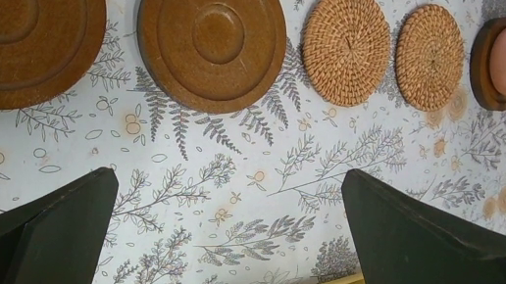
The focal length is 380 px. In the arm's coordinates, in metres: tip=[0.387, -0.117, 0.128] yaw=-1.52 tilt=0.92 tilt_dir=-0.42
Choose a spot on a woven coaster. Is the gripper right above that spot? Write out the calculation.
Woven coaster: pixel (347, 34)
Spot straight below the gripper: (139, 144)
Offset right in the image ~ 0.174 m
Offset up in the image ~ 0.083 m
Image right, in the arm's axes = (cos(yaw), sin(yaw)) = (cos(-1.52), sin(-1.52)) = (0.051, -0.999)
Image up, in the arm's axes = (-sin(yaw), cos(yaw)) = (0.999, 0.051)
Move = offset right * image right + offset up * image up = 0.174 * (0.051, -0.999) + 0.083 * (0.999, 0.051) = (0.092, -0.170) m
New position = tip + move = (0.387, -0.117) + (0.092, -0.170) = (0.479, -0.287) m
Distance to move = sqrt(0.092**2 + (-0.170)**2) = 0.193 m
Lined up (within 0.02 m)? 0.193 >= 0.02, so no
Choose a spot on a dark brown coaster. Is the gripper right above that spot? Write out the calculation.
Dark brown coaster: pixel (210, 21)
Spot straight below the gripper: (139, 144)
Offset right in the image ~ 0.047 m
Offset up in the image ~ 0.082 m
Image right, in the arm's axes = (cos(yaw), sin(yaw)) = (cos(-1.52), sin(-1.52)) = (0.051, -0.999)
Image up, in the arm's axes = (-sin(yaw), cos(yaw)) = (0.999, 0.051)
Move = offset right * image right + offset up * image up = 0.047 * (0.051, -0.999) + 0.082 * (0.999, 0.051) = (0.084, -0.043) m
New position = tip + move = (0.387, -0.117) + (0.084, -0.043) = (0.471, -0.160) m
Distance to move = sqrt(0.084**2 + (-0.043)**2) = 0.094 m
Lined up (within 0.02 m)? 0.094 >= 0.02, so no
